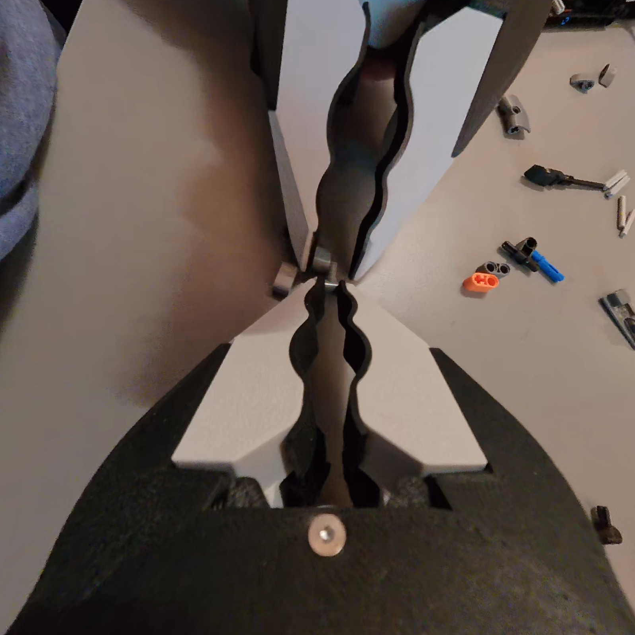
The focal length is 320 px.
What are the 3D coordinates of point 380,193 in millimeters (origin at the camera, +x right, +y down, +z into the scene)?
(26, -50, 128)

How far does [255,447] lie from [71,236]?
5.41 inches

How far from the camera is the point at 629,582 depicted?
14.5cm

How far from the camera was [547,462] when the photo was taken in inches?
2.46

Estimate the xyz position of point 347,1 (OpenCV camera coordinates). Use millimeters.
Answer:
(9, -96, 96)

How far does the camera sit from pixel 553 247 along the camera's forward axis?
0.608 feet

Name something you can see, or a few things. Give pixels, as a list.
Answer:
- grey pin (330, 284)

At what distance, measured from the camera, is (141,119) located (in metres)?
0.16

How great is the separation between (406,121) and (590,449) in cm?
18.1

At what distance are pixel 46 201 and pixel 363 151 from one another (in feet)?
0.51

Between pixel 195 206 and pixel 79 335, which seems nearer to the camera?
pixel 79 335

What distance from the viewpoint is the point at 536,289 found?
6.96 inches

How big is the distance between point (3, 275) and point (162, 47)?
14.2cm

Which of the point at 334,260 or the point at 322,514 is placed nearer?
the point at 322,514

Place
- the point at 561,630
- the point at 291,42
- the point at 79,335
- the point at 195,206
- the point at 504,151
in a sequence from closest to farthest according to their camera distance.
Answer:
the point at 561,630 → the point at 291,42 → the point at 79,335 → the point at 195,206 → the point at 504,151

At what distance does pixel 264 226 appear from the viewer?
0.16 meters

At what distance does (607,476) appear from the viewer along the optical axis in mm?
156

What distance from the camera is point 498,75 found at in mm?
105
